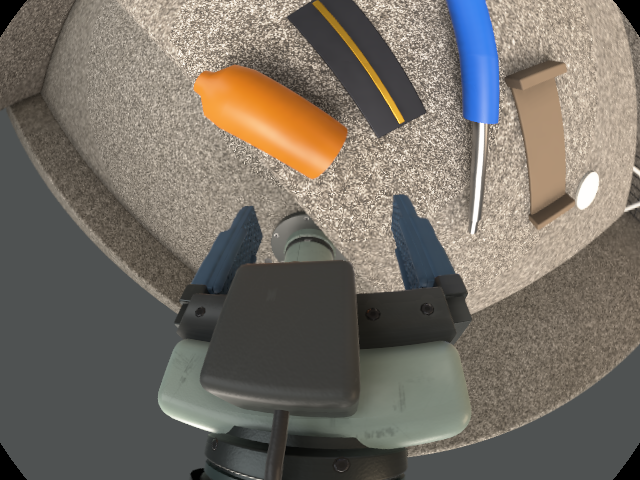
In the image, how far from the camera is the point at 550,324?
0.870 m

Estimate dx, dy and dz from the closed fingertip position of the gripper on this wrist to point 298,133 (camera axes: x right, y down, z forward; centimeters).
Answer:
(-2.1, -7.7, 2.8)

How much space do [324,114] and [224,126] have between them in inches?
3.74

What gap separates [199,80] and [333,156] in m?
0.151

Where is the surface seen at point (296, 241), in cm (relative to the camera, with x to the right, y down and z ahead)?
(-12.4, 0.8, 120.4)

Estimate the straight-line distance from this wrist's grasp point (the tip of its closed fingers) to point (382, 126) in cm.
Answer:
15.4

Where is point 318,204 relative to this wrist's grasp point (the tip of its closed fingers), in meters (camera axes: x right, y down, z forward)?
(-0.005, -0.032, 0.155)

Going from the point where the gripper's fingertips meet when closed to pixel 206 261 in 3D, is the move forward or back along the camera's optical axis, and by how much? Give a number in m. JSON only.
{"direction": "back", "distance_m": 0.047}

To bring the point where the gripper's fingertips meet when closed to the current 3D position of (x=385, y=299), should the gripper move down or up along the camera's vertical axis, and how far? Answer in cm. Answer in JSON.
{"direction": "down", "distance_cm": 3.6}

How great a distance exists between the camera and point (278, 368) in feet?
0.118

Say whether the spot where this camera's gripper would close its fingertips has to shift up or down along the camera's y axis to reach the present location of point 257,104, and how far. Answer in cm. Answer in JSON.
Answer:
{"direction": "up", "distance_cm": 9.8}

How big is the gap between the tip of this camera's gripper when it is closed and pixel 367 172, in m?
0.151

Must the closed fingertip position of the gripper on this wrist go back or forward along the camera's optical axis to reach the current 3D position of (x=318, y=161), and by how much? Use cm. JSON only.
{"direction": "forward", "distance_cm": 4.7}

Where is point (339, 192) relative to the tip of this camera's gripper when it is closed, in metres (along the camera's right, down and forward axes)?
(0.023, -0.047, 0.141)

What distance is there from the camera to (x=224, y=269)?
10.7 centimetres

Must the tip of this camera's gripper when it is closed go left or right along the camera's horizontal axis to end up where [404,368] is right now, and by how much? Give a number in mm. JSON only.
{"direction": "right", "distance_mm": 20}

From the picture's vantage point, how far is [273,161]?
0.276 metres

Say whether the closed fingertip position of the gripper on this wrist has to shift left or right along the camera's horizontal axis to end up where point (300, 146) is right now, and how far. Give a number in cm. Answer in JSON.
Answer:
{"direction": "left", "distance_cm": 2.0}

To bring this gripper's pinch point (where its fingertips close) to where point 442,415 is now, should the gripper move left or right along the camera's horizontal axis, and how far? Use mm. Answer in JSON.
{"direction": "right", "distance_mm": 27}

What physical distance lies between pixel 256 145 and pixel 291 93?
2.36 inches
